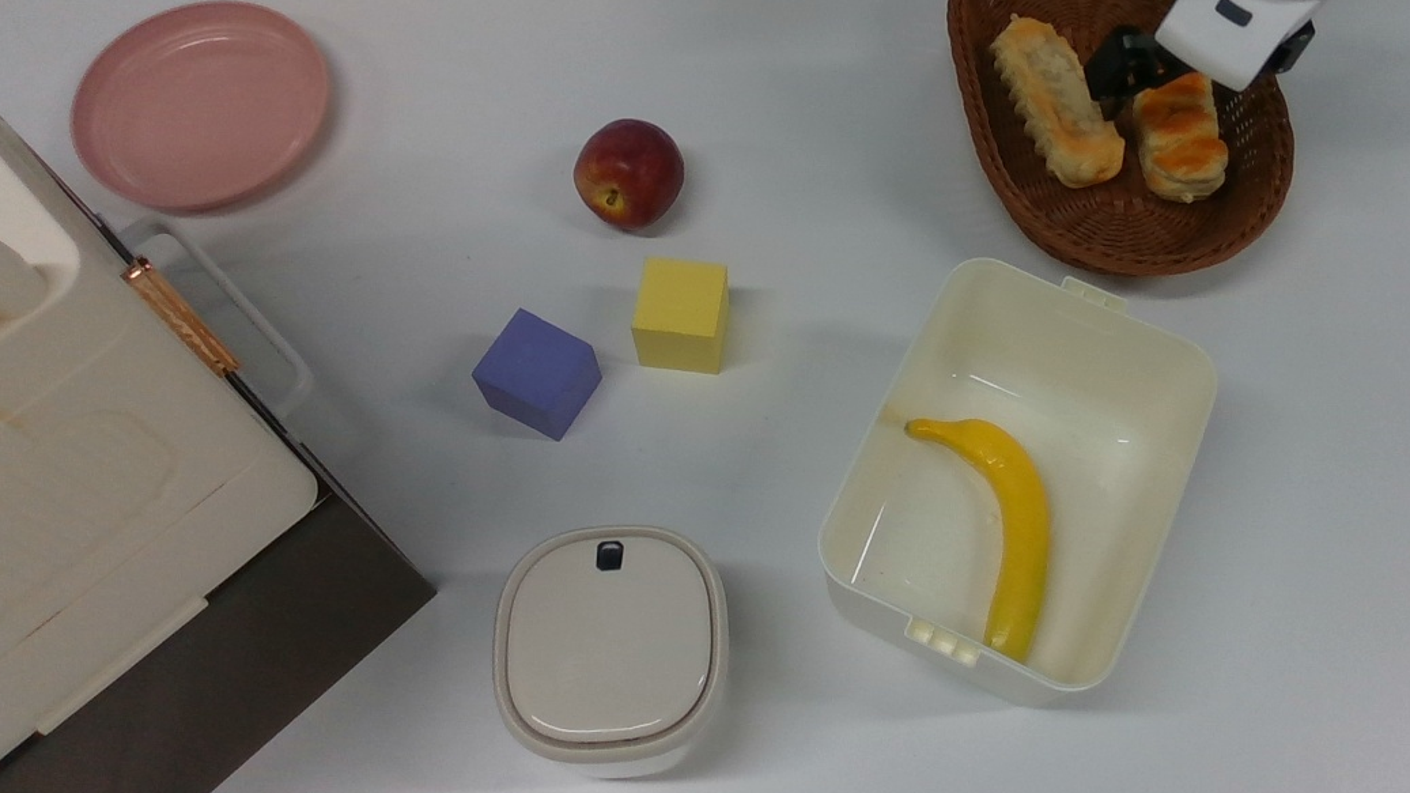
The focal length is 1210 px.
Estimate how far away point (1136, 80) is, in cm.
86.3
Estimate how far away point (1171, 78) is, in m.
0.850
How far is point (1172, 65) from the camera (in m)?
0.843
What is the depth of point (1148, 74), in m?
0.856
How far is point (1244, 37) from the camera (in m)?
0.717
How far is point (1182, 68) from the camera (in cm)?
83.7
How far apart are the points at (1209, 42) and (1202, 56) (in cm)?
0.9
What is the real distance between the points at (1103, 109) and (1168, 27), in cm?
18.5
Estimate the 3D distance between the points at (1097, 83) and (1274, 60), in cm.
13.2
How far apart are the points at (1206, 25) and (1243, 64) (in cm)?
3.2
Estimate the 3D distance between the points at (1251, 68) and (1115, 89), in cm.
16.4
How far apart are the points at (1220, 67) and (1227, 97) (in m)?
0.212
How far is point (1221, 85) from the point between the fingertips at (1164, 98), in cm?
4.4
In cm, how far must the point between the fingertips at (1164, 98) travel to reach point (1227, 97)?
4.6
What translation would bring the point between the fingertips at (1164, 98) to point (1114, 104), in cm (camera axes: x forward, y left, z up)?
-2.7, 4.5, -1.0
